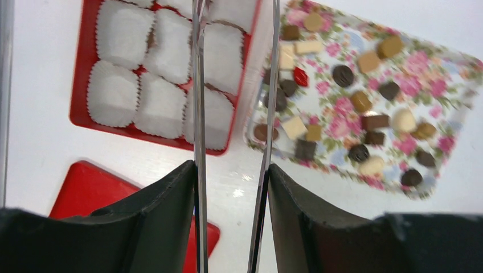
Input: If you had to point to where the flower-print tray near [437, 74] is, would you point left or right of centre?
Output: Right
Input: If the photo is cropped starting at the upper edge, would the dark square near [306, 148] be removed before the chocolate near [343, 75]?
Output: No
